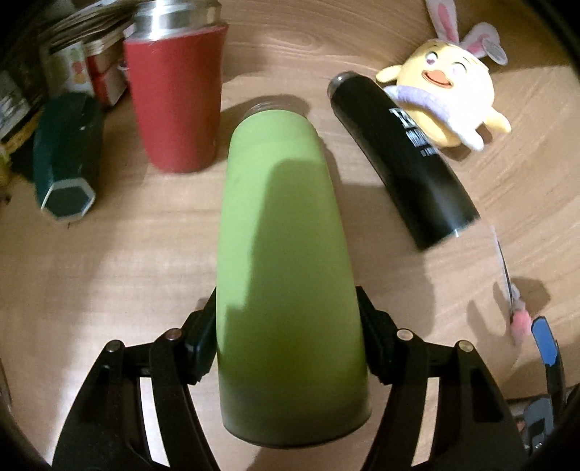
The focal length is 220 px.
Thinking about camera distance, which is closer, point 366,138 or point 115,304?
point 115,304

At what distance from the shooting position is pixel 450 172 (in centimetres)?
14.8

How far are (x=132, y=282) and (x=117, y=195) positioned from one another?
73mm

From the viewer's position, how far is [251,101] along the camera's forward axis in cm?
22.0

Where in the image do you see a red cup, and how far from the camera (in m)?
(174, 98), 0.093 m

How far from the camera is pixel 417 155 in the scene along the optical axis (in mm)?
154

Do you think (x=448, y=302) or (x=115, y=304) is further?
(x=448, y=302)

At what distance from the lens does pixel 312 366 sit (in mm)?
65

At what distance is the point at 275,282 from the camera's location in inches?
3.01

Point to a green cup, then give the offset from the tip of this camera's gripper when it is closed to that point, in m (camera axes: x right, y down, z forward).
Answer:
(286, 254), offset (-0.001, -0.028, -0.050)

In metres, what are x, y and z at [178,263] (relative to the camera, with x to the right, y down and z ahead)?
(-0.070, 0.018, 0.127)

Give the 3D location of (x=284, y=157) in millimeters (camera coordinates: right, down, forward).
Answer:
(-3, -37, 101)

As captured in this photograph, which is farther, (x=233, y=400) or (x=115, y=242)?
(x=115, y=242)

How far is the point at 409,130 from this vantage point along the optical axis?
160 mm

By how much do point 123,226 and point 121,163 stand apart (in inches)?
2.62

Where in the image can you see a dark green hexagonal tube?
(65,159)

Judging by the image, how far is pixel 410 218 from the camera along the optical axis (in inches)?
6.82

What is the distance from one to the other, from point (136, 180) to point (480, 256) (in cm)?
38.2

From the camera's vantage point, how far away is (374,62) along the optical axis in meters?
0.275

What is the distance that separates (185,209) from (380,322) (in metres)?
0.138
